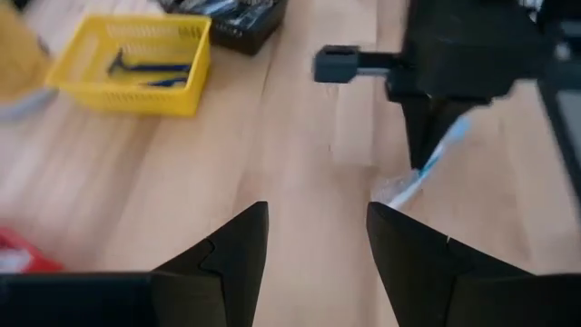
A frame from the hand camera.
[request] Sideways and up-down adjustment to point the claw at the yellow bin near (162, 40) (centimetres)?
[reply] 17.4 centimetres to the left; 7.9 centimetres up
[request] How much more must the gripper move forward for its fingers to be level with the yellow bin near (162, 40) (centimetres)?
[reply] approx. 29.7 centimetres
